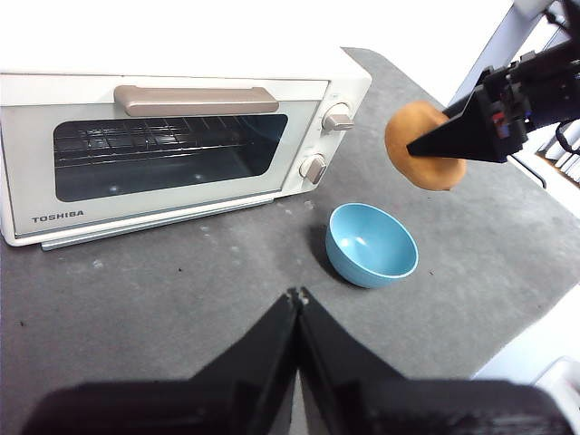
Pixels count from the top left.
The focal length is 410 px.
<question>Fingertips to the bar handle at (140, 101), what's the distance, in centimetres? Tell me briefly.</question>
<answer>It measures 24.0 cm.</answer>
<question>Fingertips to the blue bowl at (372, 249), what's the distance, in centimetres? Tell me briefly.</question>
<answer>It measures 44.6 cm.</answer>
